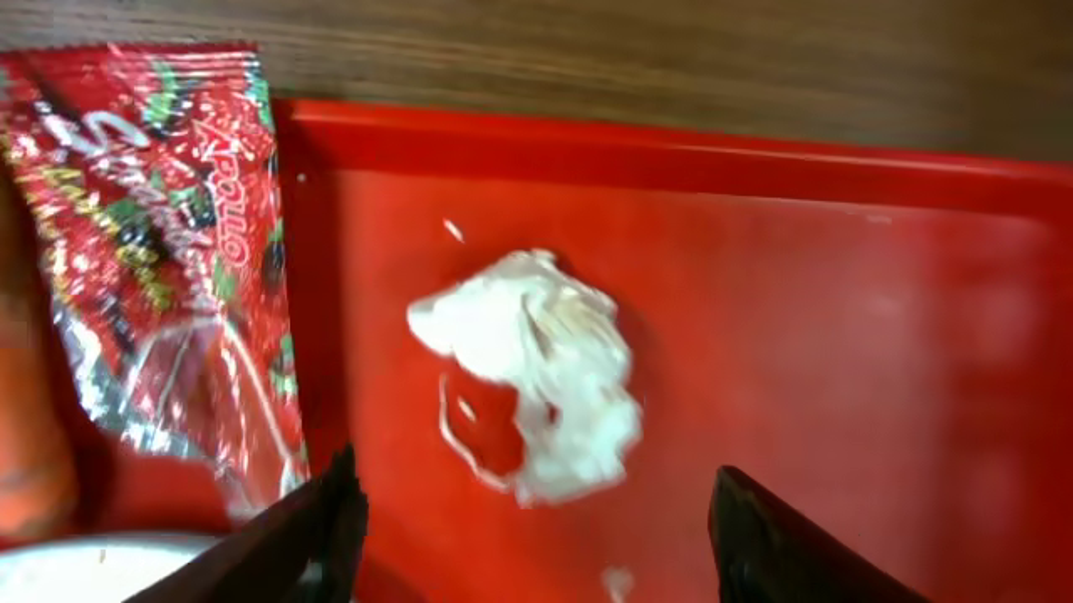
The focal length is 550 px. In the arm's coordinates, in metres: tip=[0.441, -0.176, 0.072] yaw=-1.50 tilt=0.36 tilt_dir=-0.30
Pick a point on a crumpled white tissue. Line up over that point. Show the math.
Crumpled white tissue: pixel (537, 369)
Going straight down, the gripper lands at: (506, 395)
Offset right in the picture ~ 0.008 m
Offset up in the picture ~ 0.009 m
Picture right, in the arm's axes = (cos(yaw), sin(yaw)) = (cos(-1.50), sin(-1.50)) = (0.071, -0.997)
Picture up, in the arm's axes = (-sin(yaw), cos(yaw)) = (0.997, 0.071)
Move = offset right * picture right + offset up * picture up = 0.008 * (0.071, -0.997) + 0.009 * (0.997, 0.071) = (0.010, -0.007) m
Target = tip + move = (0.441, -0.176) + (0.010, -0.007) = (0.451, -0.183) m
Distance to move = sqrt(0.010**2 + (-0.007)**2) = 0.012 m
Lined up already (within 0.02 m)? 0.012 < 0.02, so yes
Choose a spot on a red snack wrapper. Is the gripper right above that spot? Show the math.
Red snack wrapper: pixel (160, 252)
Going straight down, the gripper lands at: (506, 395)
Offset right in the picture ~ -0.085 m
Offset up in the picture ~ 0.040 m
Picture right, in the arm's axes = (cos(yaw), sin(yaw)) = (cos(-1.50), sin(-1.50)) = (0.071, -0.997)
Picture up, in the arm's axes = (-sin(yaw), cos(yaw)) = (0.997, 0.071)
Move = offset right * picture right + offset up * picture up = -0.085 * (0.071, -0.997) + 0.040 * (0.997, 0.071) = (0.034, 0.088) m
Target = tip + move = (0.441, -0.176) + (0.034, 0.088) = (0.475, -0.088) m
Distance to move = sqrt(0.034**2 + 0.088**2) = 0.094 m
Lined up (within 0.02 m)? 0.094 >= 0.02, so no
